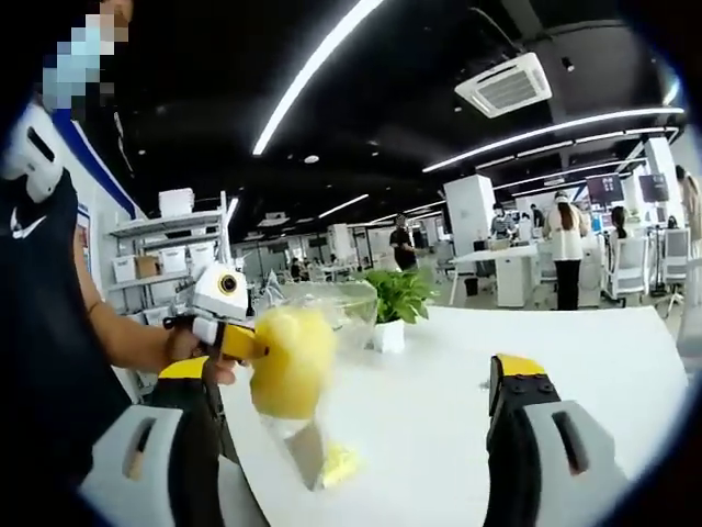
In camera coordinates, the spot at (159, 294) has a depth of 2.56m.
The distance from the camera to the spot at (482, 245) is 4.31m.
As far as I can tell, the spot at (445, 336) is 0.85m from the camera.
The range from the camera to the spot at (376, 410) is 0.50m.
The z-distance from the camera to the spot at (275, 216) is 5.36m.
Depth comparison of the spot at (416, 123) and the spot at (262, 96): the farther is the spot at (416, 123).
